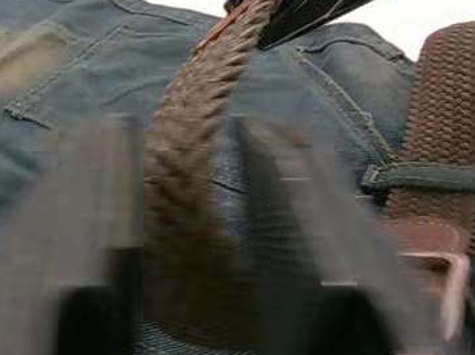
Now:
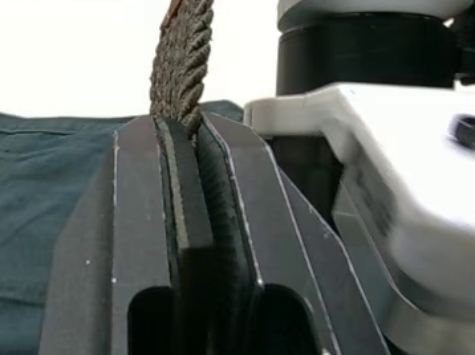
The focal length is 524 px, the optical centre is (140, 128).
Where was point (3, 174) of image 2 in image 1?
[119, 45]
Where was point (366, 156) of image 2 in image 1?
moved
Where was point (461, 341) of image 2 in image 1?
moved
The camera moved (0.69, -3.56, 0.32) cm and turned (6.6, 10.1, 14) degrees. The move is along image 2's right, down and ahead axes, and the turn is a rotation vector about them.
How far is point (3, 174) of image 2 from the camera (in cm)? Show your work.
In image 1: (119, 45)
Lens distortion: small
Without the rotation = (119, 45) rotated by (-6.6, -10.1, -14) degrees = (14, 123)
Disparity in y = 123 - 174 = -51 px
Pixels from centre = 123 - 128 = -5 px
Depth = (focal length * move down - pixels from centre * move ahead) / disparity = (524 * (-3.56) - (-5) * 0.32) / (-51) = (-1865.44 - (-1.6)) / (-51) = -1863.84 / (-51) = 36.5 cm
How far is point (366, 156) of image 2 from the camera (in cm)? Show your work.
In image 1: it moved, so can't triangulate
Estimated depth: about 9.7 cm
